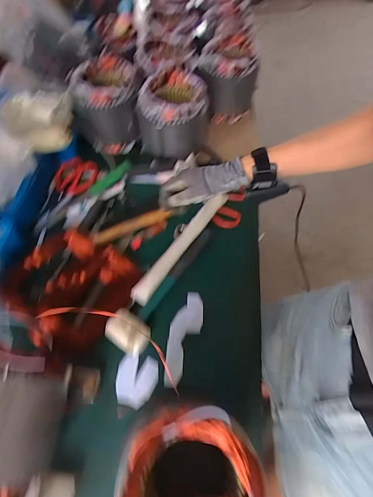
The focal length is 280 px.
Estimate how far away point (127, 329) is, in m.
0.474
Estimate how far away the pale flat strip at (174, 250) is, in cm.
59.0
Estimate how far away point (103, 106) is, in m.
0.623
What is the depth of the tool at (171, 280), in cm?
57.8
